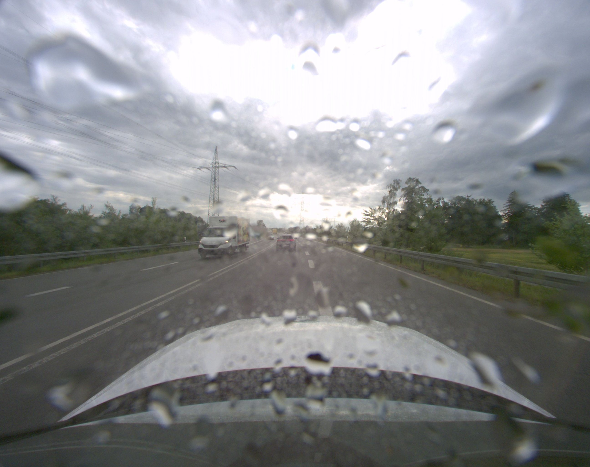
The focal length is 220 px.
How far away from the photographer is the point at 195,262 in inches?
492

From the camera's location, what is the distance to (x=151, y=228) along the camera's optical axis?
23.6m

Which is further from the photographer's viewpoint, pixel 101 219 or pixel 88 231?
pixel 101 219

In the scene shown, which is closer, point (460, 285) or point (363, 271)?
point (460, 285)

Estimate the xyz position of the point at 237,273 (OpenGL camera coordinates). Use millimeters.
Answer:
(-2452, -1617, -8862)

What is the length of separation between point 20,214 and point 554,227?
91.1 ft

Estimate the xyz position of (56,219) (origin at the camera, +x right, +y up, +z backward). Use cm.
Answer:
(-1650, 84, -1501)

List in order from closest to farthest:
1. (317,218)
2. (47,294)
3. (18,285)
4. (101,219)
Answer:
(47,294)
(18,285)
(101,219)
(317,218)

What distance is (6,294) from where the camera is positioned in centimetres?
607

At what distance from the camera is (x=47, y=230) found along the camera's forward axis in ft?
42.5

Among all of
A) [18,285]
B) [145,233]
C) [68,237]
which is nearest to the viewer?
[18,285]

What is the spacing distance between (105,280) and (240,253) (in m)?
9.83

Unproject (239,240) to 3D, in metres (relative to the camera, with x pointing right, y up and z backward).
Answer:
(-4.69, -0.67, -17.33)

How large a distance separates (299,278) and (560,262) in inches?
414

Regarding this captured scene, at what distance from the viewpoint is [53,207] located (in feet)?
48.5

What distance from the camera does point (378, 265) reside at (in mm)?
10291

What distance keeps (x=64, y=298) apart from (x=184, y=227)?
84.8ft

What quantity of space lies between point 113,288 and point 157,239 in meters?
19.8

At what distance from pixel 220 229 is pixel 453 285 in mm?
15572

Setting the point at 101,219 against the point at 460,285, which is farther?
the point at 101,219

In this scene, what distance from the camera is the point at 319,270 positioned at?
9.34 meters

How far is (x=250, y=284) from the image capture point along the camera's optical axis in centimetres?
677

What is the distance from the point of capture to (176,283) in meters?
7.00
